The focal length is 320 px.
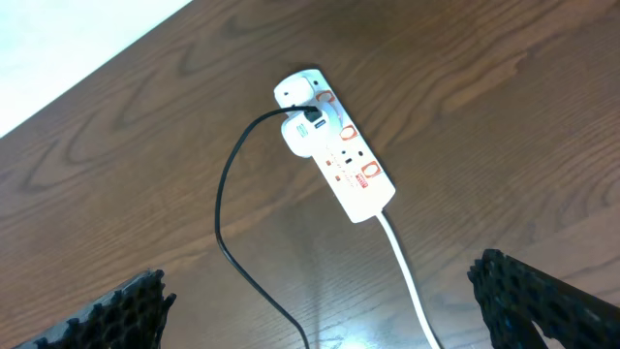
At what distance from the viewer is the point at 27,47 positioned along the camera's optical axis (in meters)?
0.422

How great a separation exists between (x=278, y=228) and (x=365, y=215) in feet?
0.392

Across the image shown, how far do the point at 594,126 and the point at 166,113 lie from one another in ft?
1.843

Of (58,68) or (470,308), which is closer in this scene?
(470,308)

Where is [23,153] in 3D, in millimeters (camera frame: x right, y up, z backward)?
(-476, 32, -523)

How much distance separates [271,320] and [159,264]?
0.601 ft

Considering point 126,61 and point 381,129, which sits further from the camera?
point 126,61

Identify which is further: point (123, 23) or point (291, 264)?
point (123, 23)

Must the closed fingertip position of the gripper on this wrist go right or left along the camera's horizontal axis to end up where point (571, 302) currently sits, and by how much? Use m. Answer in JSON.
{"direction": "right", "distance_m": 0.053}

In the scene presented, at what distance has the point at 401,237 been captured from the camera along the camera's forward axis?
1.291ft

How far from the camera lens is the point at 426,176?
395mm

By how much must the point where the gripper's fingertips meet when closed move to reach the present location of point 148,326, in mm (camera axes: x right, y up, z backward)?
(-45, -9, 6)

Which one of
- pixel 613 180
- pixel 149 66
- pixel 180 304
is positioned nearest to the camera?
pixel 613 180

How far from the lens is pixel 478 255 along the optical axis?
37.5 cm

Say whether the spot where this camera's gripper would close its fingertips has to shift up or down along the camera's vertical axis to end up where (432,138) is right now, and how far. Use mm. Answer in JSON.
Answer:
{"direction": "up", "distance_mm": 79}

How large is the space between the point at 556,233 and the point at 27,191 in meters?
0.768

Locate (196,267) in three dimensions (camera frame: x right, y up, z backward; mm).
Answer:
(-157, -133, -442)

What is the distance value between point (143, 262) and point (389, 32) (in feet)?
1.566

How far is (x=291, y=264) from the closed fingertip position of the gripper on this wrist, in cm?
33.3

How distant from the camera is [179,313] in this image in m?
0.441

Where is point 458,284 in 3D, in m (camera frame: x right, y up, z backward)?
(0.182, -0.134, -0.375)

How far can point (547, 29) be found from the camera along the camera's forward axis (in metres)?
0.386

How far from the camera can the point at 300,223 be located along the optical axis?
16.47 inches

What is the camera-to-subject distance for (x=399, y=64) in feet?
1.366

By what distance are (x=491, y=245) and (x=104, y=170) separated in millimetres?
557

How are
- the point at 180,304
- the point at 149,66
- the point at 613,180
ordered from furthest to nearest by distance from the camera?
1. the point at 149,66
2. the point at 180,304
3. the point at 613,180

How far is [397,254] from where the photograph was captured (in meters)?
0.387
